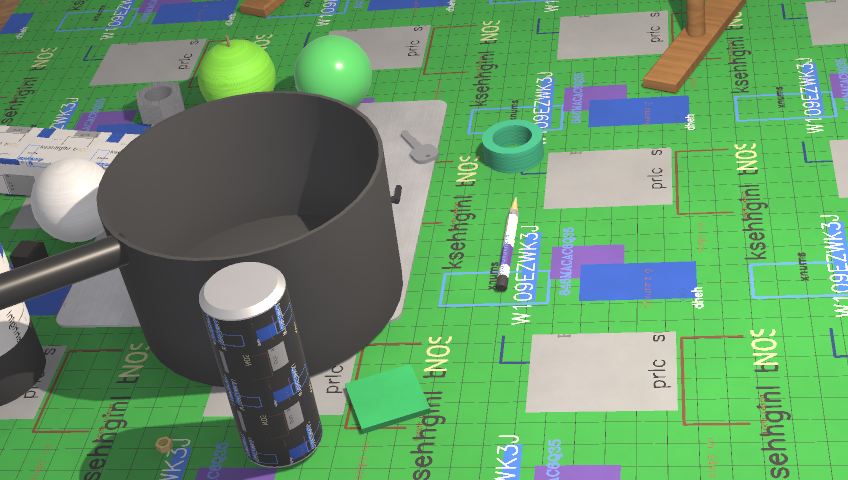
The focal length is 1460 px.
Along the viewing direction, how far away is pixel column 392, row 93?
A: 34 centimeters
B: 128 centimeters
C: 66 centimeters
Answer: B
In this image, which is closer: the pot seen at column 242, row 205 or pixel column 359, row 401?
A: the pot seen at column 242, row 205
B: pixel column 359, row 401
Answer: B
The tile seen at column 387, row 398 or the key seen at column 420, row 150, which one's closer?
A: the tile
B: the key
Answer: A
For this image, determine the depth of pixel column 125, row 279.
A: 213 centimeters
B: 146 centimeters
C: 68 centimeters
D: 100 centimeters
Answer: D
